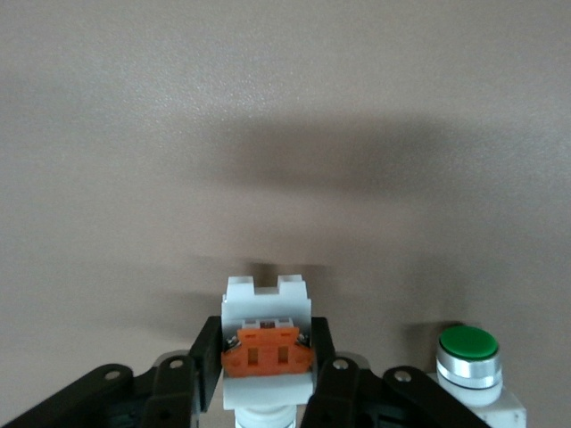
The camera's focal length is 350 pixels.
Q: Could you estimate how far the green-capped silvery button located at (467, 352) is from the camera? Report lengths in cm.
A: 15.9 cm.
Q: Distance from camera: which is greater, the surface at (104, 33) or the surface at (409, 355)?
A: The surface at (409, 355).
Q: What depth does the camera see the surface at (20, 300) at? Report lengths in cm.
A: 18.1 cm.
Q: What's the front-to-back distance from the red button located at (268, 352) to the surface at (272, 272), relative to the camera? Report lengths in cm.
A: 3.4 cm.
